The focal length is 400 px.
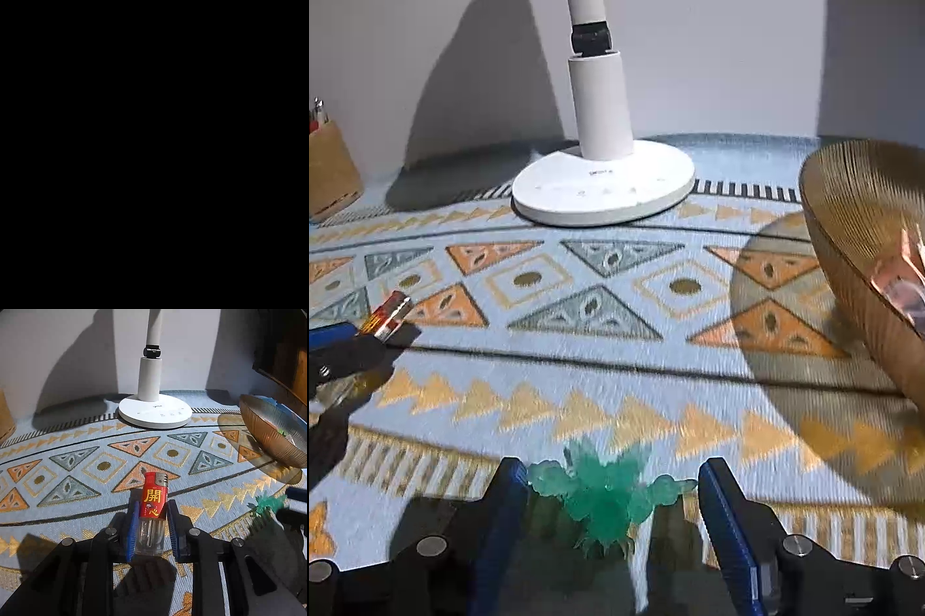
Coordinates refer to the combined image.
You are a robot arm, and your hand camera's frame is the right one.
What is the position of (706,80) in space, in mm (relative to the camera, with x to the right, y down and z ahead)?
(88, -231, 351)

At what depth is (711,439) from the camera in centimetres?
15.9

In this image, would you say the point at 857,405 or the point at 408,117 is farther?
the point at 408,117

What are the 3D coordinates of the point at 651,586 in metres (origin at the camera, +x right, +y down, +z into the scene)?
(0.013, 0.096, 0.115)

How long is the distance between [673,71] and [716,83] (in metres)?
0.042

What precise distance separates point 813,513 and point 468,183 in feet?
1.400

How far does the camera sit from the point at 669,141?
1.312 feet

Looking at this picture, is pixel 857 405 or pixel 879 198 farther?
pixel 879 198

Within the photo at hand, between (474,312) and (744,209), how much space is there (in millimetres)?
212

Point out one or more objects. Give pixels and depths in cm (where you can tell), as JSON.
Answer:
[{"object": "cork pen holder", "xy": [321, 173], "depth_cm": 40.6}, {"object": "translucent green spiky toy", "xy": [608, 497], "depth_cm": 10.4}, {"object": "ribbed amber glass bowl", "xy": [867, 268]}, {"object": "lighter", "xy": [389, 313], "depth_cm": 19.8}]

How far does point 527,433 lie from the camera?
170mm

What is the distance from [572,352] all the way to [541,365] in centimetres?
1.7

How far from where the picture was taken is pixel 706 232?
277 millimetres

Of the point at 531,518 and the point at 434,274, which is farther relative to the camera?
the point at 434,274

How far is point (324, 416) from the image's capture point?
18.7 centimetres

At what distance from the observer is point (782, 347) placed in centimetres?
19.2

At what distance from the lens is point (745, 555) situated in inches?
2.54

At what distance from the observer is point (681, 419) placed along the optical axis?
16.8 cm
